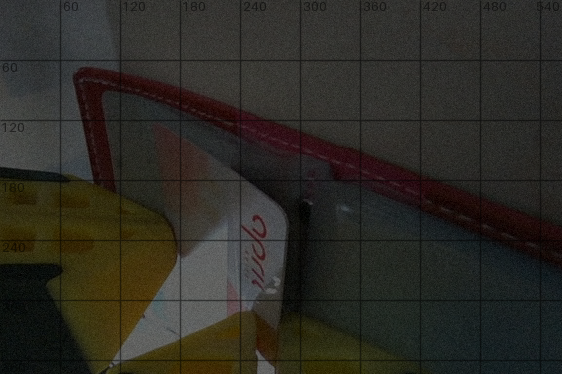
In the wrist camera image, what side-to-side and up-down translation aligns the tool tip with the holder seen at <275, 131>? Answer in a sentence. Slide 0.1 centimetres right and 4.9 centimetres up.
